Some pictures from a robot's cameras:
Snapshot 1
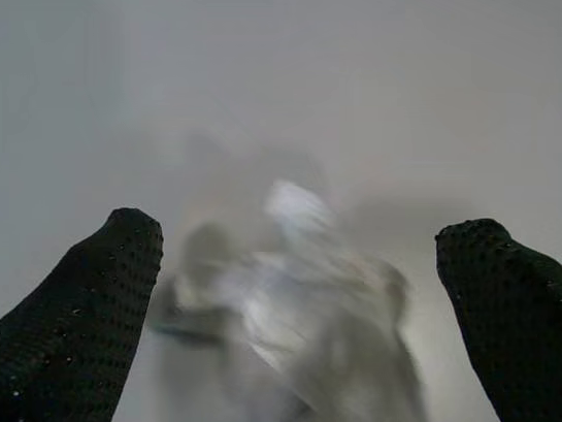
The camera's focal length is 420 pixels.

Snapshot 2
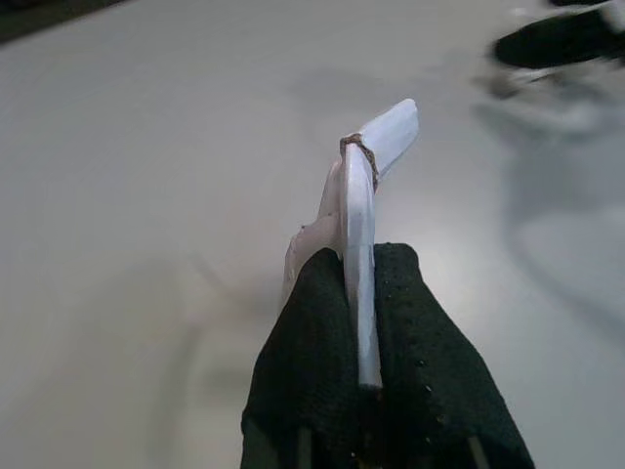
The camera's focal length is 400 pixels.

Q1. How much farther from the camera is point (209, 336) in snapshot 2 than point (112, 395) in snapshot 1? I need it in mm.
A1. 113

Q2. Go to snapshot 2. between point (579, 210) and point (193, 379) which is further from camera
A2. point (579, 210)

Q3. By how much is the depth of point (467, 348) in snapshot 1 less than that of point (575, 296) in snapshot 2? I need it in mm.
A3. 87

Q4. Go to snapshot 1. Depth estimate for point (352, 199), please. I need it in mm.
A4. 132

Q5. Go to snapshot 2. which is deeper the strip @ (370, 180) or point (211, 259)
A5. point (211, 259)

